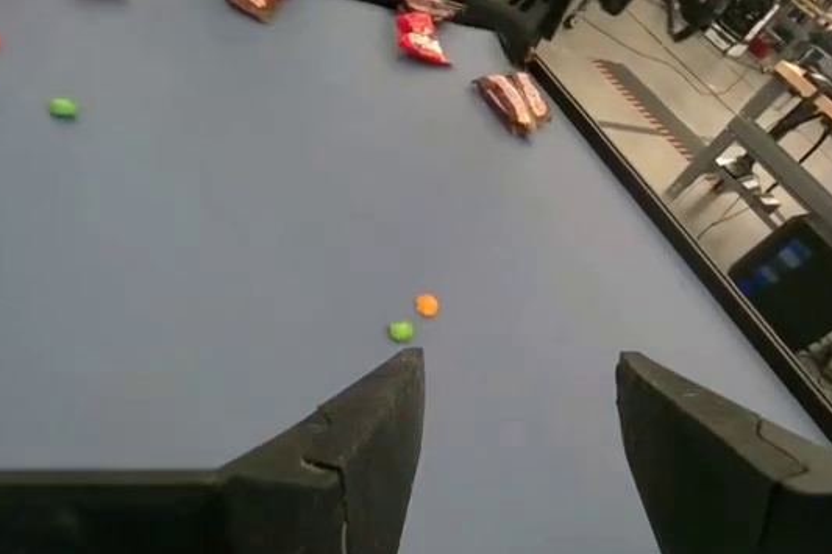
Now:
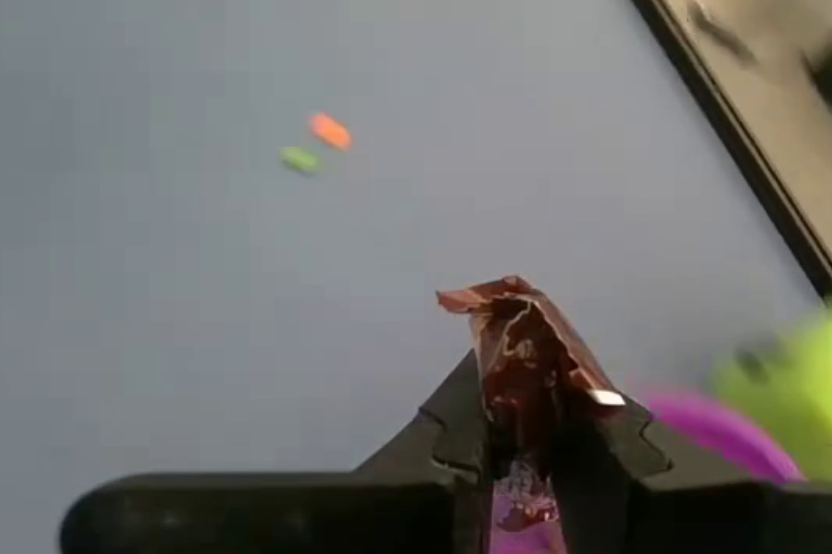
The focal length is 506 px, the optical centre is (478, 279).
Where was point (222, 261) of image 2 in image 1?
hidden
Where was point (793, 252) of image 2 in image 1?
[831, 439]
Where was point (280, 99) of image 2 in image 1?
[375, 268]
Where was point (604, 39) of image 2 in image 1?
[633, 240]
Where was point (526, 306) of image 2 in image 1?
moved
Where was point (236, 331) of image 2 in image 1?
hidden
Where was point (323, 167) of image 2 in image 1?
[420, 337]
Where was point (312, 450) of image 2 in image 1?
out of view
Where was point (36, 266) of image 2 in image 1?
[114, 435]
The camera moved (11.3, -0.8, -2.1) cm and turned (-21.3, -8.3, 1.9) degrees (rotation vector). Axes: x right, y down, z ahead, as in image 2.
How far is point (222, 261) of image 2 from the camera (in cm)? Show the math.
In image 1: hidden, so can't triangulate
Estimated depth ≈ 29.6 cm
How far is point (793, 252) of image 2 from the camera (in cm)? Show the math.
In image 1: (831, 439)
Lens distortion: small
Without the rotation = (831, 439) rotated by (21.3, 8.3, -1.9) degrees = (936, 239)
Shift in x = 936 - 793 = 143 px
Pixels from centre = 936 - 478 = 458 px
Depth = (focal length · move right - pixels from centre · move ahead) / shift = (506 · 11.3 - 458 · (-2.1)) / 143 = (5717.8 - (-961.8)) / 143 = 6679.6 / 143 = 46.7 cm
